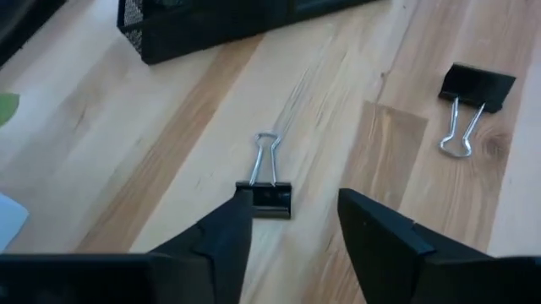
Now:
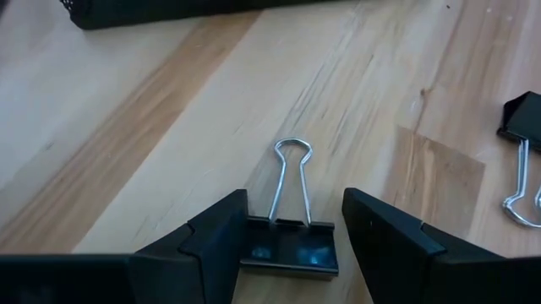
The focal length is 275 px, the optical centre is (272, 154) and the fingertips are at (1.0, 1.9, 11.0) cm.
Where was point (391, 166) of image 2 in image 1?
[359, 129]
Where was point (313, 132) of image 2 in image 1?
[303, 115]
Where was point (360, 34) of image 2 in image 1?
[337, 39]
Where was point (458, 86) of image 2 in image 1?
[410, 66]
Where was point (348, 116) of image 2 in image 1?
[327, 99]
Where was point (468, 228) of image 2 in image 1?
[413, 163]
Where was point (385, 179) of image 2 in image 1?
[354, 138]
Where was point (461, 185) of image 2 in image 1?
[409, 135]
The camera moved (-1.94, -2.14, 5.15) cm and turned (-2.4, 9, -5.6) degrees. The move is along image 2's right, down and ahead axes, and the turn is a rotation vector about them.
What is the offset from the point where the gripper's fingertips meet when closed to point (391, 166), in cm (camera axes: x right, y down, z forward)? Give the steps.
In image 1: (359, 129)
Lens distortion: small
With the camera's turn undone = (359, 129) rotated by (2.4, -9, 5.6) degrees = (316, 125)
Disparity in x = 316 - 391 = -75 px
Pixels from centre = 316 - 272 = 44 px
Depth = (focal length · move right - pixels from centre · move ahead) / disparity = (275 · (-1.94) - 44 · 5.15) / (-75) = (-533.5 - 226.6) / (-75) = -760.1 / (-75) = 10.1 cm
Right of the camera = (x - centre x) · depth / focal length = (391 - 272) · 10.1 / 275 = 4.4 cm
Down from the camera = (y - centre y) · depth / focal length = (166 - 154) · 10.1 / 275 = 0.4 cm
Offset = (right, down, depth) - fingertips = (4.4, 0.4, 10.1) - (1.0, 1.9, 11.0) = (3.4, -1.5, -0.9) cm
If I closed now, would that point be between the fingertips? maybe
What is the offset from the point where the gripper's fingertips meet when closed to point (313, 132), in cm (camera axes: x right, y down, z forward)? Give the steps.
In image 1: (303, 115)
Lens distortion: small
With the camera's turn undone = (303, 115) rotated by (2.4, -9, 5.6) degrees = (264, 105)
Disparity in x = 264 - 313 = -49 px
Pixels from centre = 264 - 272 = -8 px
Depth = (focal length · move right - pixels from centre · move ahead) / disparity = (275 · (-1.94) - (-8) · 5.15) / (-49) = (-533.5 - (-41.2)) / (-49) = -492.3 / (-49) = 10.0 cm
Right of the camera = (x - centre x) · depth / focal length = (313 - 272) · 10.0 / 275 = 1.5 cm
Down from the camera = (y - centre y) · depth / focal length = (132 - 154) · 10.0 / 275 = -0.8 cm
Offset = (right, down, depth) - fingertips = (1.5, -0.8, 10.0) - (1.0, 1.9, 11.0) = (0.5, -2.7, -1.0) cm
If I closed now, would that point be between the fingertips? no
